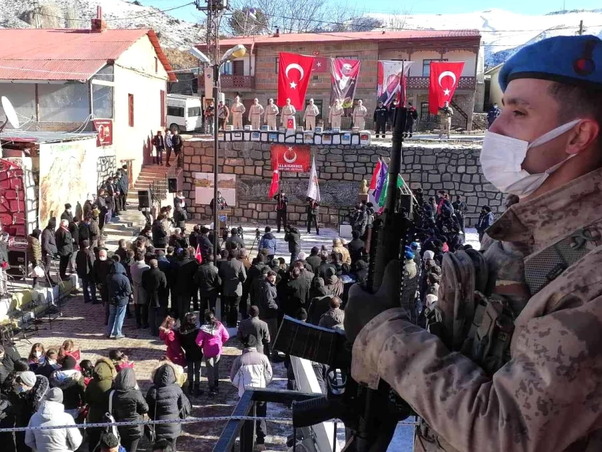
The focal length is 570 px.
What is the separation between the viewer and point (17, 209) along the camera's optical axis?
46.6 ft

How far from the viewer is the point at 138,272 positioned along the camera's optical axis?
35.5ft

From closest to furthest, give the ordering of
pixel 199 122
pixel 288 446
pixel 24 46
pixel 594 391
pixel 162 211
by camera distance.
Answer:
pixel 594 391 → pixel 288 446 → pixel 162 211 → pixel 24 46 → pixel 199 122

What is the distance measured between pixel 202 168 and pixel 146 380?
1529cm

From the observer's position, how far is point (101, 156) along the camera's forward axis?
66.8 ft

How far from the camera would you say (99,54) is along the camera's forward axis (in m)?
21.8

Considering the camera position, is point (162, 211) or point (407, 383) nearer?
point (407, 383)

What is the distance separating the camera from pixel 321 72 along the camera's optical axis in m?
32.9

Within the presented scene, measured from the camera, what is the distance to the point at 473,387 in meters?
1.22

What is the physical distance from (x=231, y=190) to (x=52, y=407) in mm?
12603

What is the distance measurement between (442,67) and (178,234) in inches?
433

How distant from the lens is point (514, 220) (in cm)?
148

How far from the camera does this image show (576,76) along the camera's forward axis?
133 centimetres

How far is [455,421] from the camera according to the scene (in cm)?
122

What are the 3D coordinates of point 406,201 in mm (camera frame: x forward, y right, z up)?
(2253, 410, 97)

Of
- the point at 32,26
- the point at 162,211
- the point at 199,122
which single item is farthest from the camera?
the point at 32,26

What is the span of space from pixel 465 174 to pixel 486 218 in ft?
22.3

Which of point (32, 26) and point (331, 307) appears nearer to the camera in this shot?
point (331, 307)

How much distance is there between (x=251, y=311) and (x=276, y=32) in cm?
2873

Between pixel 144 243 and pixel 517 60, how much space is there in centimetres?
1109

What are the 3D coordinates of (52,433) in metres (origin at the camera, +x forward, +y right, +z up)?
(5.57, -2.48, -2.07)

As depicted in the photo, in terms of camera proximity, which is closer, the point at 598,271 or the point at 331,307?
the point at 598,271

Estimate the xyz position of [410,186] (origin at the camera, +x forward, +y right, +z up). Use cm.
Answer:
(2179, 411, 149)
